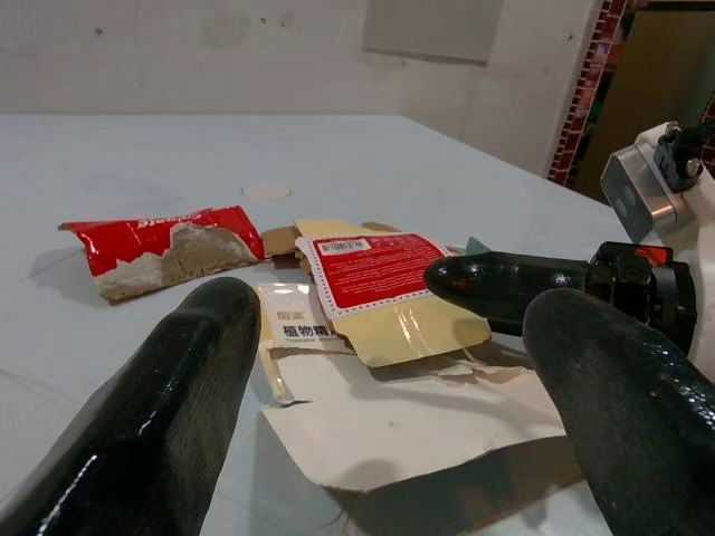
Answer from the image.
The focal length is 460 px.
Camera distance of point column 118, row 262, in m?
0.264

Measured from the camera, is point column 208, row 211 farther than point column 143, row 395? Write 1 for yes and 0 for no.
1

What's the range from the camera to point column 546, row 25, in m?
0.951

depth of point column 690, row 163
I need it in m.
0.180

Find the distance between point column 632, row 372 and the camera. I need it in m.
0.069

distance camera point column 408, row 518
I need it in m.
0.164

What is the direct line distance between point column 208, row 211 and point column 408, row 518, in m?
0.242

